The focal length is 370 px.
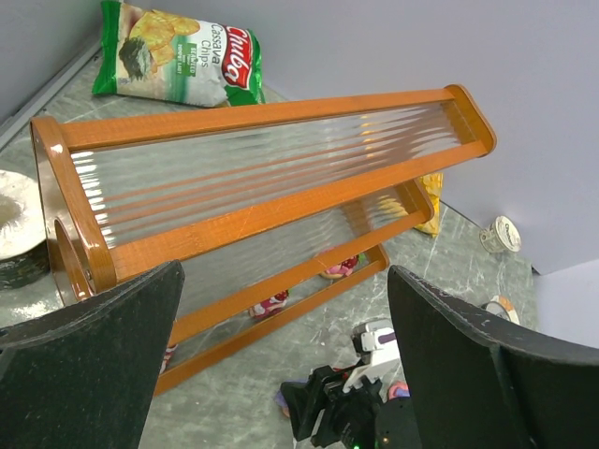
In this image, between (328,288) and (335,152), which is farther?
(328,288)

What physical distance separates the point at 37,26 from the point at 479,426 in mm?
616

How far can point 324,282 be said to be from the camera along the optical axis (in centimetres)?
62.7

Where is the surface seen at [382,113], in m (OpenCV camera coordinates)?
(0.092, -0.124, 0.400)

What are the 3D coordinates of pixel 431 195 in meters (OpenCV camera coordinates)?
(0.308, -0.074, 0.844)

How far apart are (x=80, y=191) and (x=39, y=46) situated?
0.435 m

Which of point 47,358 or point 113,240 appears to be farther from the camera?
point 113,240

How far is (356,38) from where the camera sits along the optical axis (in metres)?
0.641

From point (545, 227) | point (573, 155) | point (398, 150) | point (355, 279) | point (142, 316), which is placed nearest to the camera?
point (142, 316)

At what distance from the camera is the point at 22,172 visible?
0.464 meters

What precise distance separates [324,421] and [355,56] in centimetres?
59.6

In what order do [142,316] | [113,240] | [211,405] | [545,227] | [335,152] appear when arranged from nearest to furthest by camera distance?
1. [142,316]
2. [113,240]
3. [335,152]
4. [211,405]
5. [545,227]

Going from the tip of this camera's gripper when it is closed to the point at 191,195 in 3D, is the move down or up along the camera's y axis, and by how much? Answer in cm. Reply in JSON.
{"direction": "up", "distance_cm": 3.9}

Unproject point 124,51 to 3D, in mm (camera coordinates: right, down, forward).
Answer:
(-260, -263, 544)

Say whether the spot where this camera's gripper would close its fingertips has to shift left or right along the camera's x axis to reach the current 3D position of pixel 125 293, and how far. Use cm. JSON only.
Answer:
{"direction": "left", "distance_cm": 4.4}

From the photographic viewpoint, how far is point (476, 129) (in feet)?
1.579

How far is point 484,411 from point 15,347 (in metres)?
0.087

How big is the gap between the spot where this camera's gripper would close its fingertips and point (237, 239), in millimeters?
105

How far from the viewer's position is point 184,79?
58.1 cm

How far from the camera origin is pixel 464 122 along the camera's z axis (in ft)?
1.607

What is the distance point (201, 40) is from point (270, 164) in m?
0.393

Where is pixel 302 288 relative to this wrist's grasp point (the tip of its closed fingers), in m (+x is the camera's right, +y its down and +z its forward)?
(0.013, 0.084, 0.455)

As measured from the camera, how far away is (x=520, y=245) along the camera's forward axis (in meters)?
0.905

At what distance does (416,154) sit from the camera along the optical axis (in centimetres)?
40.6

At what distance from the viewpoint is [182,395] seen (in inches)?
17.93

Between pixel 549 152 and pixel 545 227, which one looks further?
pixel 545 227

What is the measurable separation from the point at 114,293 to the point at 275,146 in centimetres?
22.3
